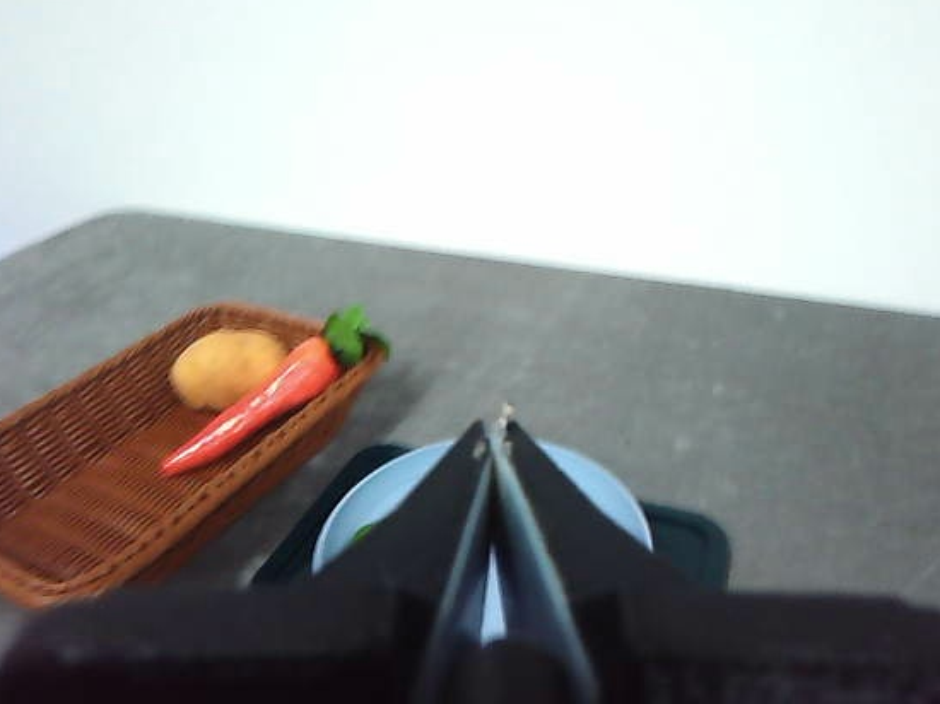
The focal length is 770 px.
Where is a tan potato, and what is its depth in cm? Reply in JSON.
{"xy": [224, 363], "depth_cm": 58.3}
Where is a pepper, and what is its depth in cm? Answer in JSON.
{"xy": [327, 354], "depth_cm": 57.5}
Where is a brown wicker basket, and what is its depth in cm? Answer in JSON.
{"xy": [57, 508], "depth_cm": 52.3}
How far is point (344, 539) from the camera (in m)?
0.463
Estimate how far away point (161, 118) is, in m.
0.970
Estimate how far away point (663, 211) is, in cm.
79.0
